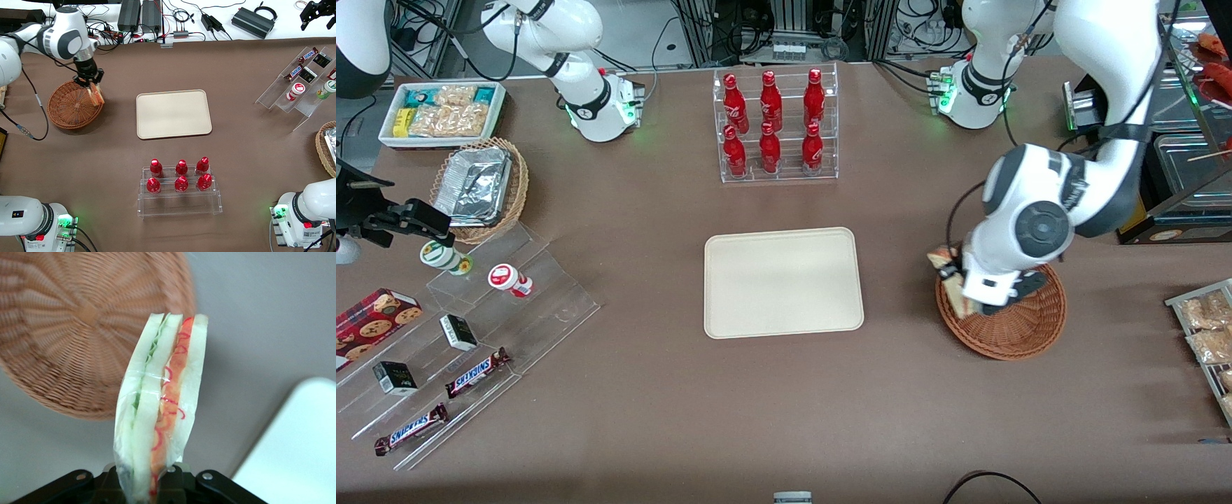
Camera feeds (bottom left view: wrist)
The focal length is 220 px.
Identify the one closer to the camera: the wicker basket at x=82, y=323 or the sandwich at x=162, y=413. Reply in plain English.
Between the wicker basket at x=82, y=323 and the sandwich at x=162, y=413, the one that comes first in depth is the sandwich.

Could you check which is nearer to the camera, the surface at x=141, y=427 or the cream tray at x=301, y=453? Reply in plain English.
From the camera's viewpoint, the closer of the surface at x=141, y=427 and the cream tray at x=301, y=453 is the surface at x=141, y=427.

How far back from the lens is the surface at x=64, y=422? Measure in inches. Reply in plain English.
The range from the camera to the surface at x=64, y=422 is 15.6 inches.

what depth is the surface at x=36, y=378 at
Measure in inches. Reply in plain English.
The surface at x=36, y=378 has a depth from the camera of 12.8 inches.

